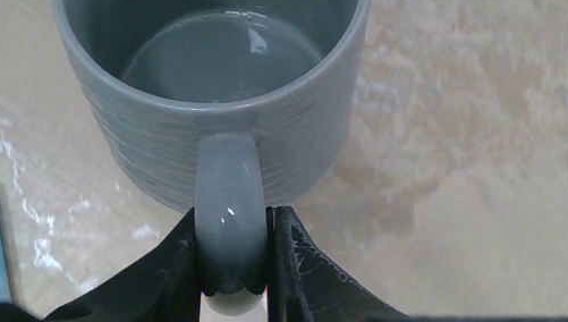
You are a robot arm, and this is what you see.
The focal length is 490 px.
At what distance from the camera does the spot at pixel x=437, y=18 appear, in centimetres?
It's roughly 23.8 centimetres from the lens.

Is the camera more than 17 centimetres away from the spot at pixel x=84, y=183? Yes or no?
Yes.

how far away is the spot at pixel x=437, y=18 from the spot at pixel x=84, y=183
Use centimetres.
I'd say 18.9 centimetres.

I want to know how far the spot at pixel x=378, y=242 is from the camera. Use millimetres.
Its depth is about 244 millimetres.

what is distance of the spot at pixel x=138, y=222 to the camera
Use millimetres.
I'd estimate 234 millimetres.

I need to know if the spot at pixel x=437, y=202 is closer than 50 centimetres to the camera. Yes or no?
Yes.

